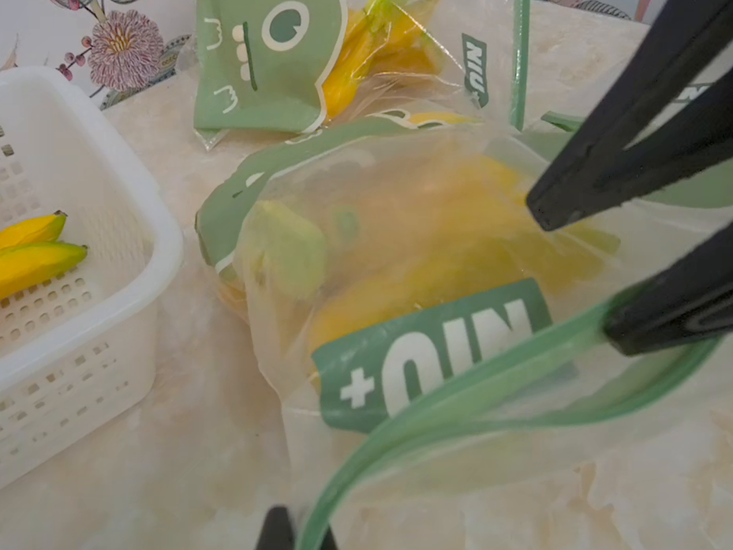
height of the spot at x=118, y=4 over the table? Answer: 7.2cm.
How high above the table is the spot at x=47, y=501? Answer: 0.0cm.
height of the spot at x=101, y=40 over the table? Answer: 4.8cm.
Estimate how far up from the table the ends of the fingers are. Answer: 15.9cm.
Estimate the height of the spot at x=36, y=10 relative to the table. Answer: 9.4cm.
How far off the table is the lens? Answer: 26.0cm.
